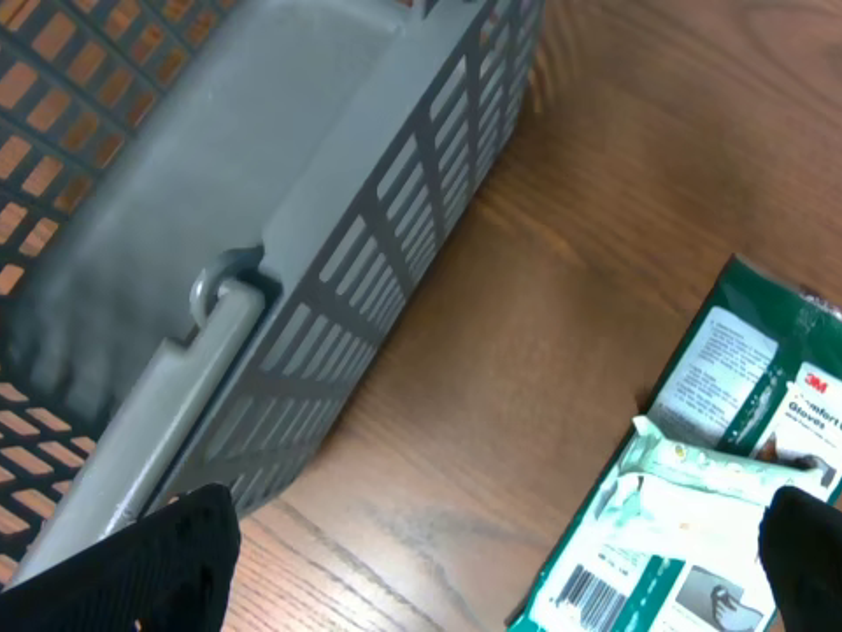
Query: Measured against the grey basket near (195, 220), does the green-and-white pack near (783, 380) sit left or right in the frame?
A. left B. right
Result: B
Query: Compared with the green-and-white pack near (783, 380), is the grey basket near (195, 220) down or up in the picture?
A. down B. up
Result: B
